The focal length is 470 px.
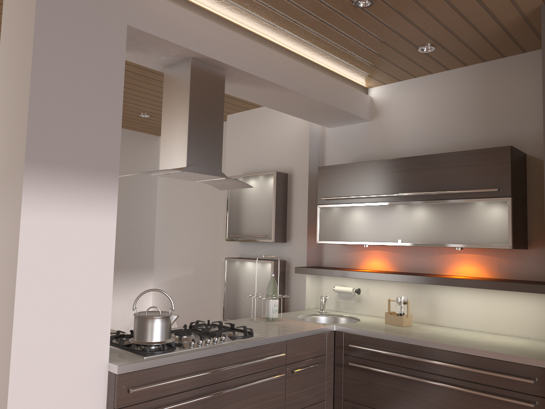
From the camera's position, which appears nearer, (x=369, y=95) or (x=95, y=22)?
(x=95, y=22)

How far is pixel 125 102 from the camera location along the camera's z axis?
14.3ft

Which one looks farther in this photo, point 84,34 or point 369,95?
point 369,95

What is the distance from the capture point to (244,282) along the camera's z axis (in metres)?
4.14

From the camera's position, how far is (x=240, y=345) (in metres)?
2.53

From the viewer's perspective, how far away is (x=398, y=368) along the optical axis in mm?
2836

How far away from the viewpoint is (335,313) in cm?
372

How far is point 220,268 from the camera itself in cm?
483

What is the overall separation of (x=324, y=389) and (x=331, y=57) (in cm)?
220

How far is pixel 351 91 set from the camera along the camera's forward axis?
3.56 metres

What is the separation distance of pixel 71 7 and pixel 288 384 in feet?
7.44

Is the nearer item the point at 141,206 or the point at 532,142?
the point at 532,142

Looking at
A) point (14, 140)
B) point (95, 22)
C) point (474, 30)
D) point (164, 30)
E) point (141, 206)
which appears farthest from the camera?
point (141, 206)

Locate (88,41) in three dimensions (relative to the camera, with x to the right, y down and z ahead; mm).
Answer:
(-794, -704, 2037)

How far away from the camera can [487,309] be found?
3050mm

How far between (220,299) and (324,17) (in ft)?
10.1

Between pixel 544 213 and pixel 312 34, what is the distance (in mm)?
1779

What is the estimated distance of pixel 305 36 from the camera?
2870 mm

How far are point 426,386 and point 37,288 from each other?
2.13m

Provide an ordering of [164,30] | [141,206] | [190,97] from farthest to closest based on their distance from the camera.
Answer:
[141,206] > [190,97] > [164,30]

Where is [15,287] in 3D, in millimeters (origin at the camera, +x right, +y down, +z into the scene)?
(-978, 317, 1794)

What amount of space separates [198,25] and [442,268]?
2.23 meters

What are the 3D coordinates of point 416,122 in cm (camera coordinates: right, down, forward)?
(106, -60, 349)
